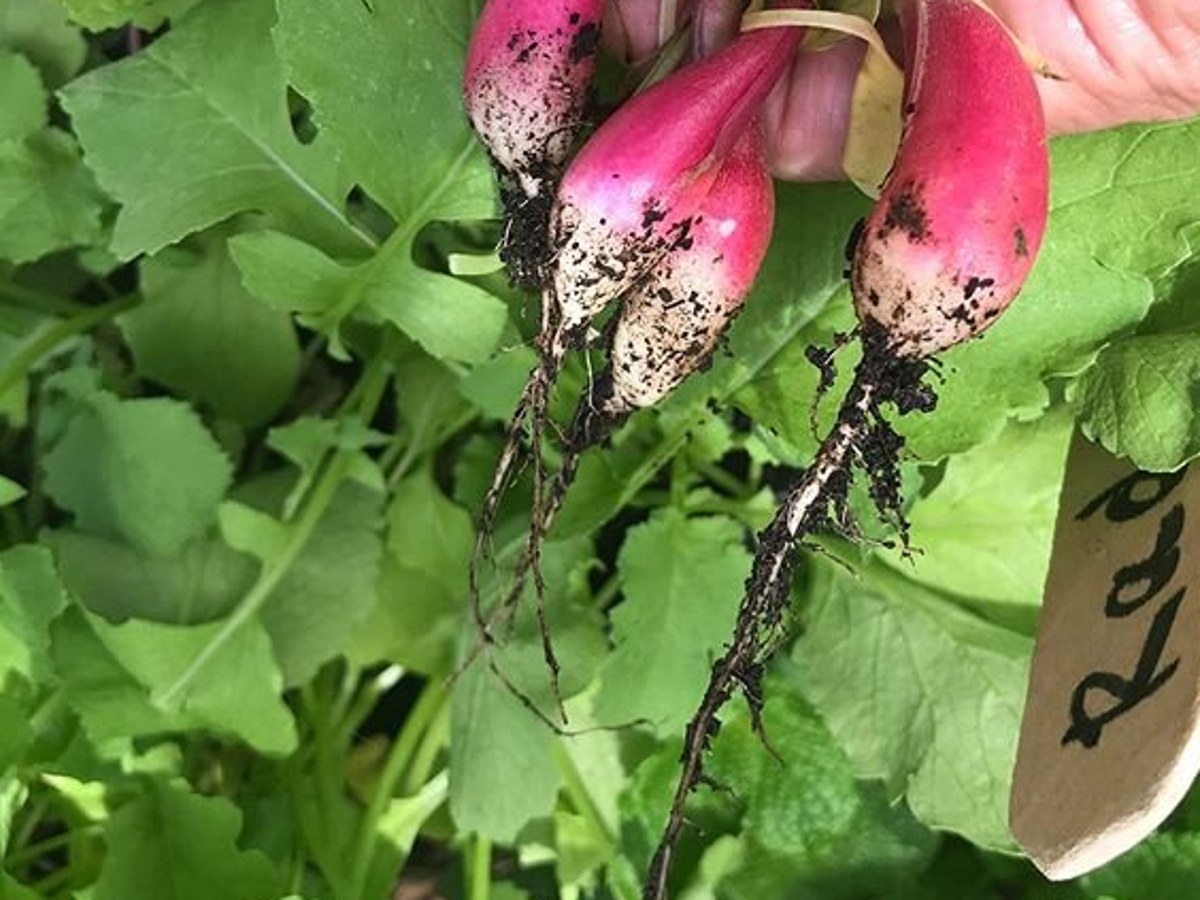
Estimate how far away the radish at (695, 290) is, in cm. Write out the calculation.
Endpoints: (770, 176), (603, 416)
Physical span ≈ 3.7 cm
Apparent span = √((770 - 603)² + (416 - 176)²) = 292 px
Focal length ≈ 1560 px
Distance = focal length × physical span / apparent span = 1560 × 3.7 / 292 = 19.8 cm
